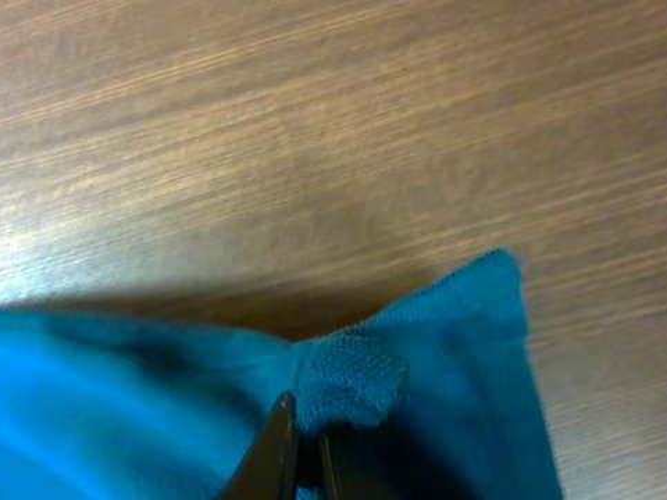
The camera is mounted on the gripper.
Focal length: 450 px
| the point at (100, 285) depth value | 21 cm |
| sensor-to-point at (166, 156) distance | 21 cm |
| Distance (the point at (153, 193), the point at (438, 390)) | 16 cm |
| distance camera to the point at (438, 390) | 19 cm |
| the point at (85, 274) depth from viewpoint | 21 cm |
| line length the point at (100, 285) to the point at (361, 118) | 15 cm |
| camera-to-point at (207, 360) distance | 20 cm |
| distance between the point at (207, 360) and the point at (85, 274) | 7 cm |
